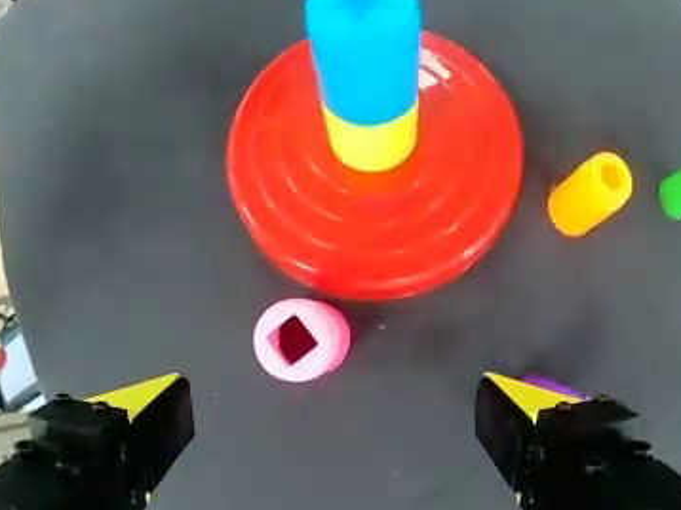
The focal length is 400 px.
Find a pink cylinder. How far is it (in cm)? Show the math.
Location: (303, 337)
Edges: (301, 299), (301, 381)
Apparent size = 381 − 299 = 82 px
Real size ≈ 3.5 cm
Depth = focal length × real size ÷ apparent size = 400 × 3.5 ÷ 82 = 17.1 cm
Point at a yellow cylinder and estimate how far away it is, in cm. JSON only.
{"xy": [594, 191], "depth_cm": 16.6}
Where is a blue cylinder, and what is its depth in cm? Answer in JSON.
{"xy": [362, 10], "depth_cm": 11.4}
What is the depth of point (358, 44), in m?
0.118
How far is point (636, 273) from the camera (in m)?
0.199
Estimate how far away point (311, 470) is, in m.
0.198
